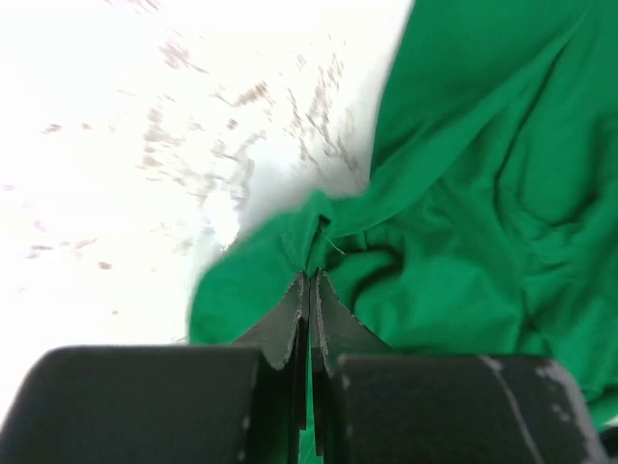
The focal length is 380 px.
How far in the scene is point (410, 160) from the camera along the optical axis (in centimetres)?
22.9

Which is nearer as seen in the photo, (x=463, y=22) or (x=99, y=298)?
(x=463, y=22)

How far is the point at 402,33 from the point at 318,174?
10.1 centimetres

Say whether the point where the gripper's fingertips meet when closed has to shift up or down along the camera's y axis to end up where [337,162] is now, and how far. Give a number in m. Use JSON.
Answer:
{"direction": "up", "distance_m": 0.065}

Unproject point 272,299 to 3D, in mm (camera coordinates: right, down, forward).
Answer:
(-25, 40, 234)

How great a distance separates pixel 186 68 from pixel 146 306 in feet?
0.521

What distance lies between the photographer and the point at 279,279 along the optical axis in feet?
0.760

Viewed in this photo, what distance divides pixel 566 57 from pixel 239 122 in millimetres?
209

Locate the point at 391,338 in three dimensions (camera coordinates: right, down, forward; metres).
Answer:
(0.052, 0.070, 0.251)

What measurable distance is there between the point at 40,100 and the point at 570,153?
0.339 meters

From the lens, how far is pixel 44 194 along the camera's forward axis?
24.2 centimetres

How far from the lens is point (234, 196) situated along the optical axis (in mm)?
247

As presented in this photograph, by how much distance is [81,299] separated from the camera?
256 mm

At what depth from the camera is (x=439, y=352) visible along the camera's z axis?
0.247 m

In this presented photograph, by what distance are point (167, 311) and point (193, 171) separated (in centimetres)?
9.8

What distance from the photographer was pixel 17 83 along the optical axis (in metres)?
0.230

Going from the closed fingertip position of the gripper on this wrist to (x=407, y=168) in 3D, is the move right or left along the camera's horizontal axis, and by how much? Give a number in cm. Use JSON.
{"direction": "right", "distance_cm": 5.8}

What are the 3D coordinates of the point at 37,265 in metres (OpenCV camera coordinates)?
(-0.185, 0.021, 0.250)

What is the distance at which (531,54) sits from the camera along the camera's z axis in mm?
233

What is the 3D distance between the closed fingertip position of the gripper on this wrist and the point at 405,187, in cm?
11.0

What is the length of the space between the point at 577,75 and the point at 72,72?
31.6 cm

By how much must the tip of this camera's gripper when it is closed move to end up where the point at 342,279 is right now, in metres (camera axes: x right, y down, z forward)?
(0.020, 0.011, 0.094)

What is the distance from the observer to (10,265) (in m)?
0.249

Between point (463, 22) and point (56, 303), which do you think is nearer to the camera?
point (463, 22)
